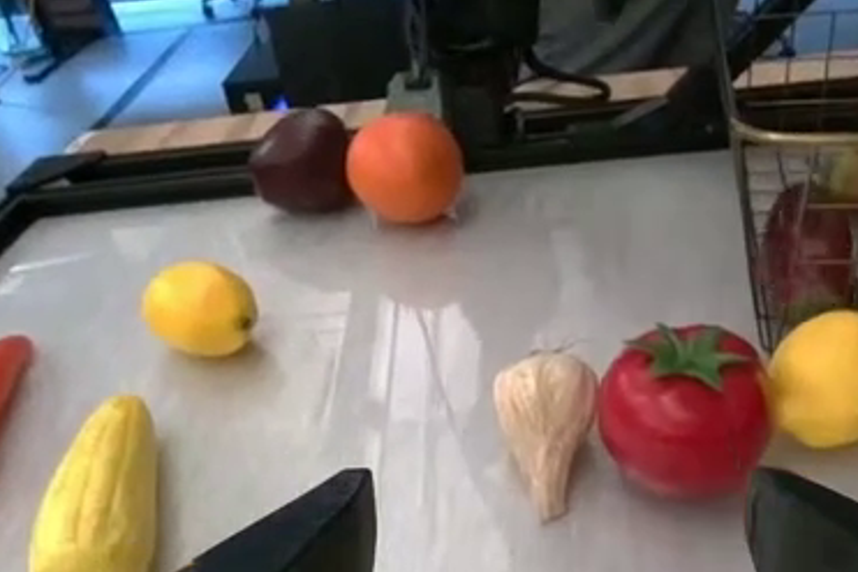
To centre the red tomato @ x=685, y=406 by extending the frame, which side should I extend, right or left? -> Right
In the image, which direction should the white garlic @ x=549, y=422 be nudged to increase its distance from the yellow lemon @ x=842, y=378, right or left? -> Left
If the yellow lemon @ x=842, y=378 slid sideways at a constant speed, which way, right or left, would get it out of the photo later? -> Left
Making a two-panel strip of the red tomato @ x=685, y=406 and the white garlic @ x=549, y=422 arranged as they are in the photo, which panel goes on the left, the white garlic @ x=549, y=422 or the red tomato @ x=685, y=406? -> The white garlic
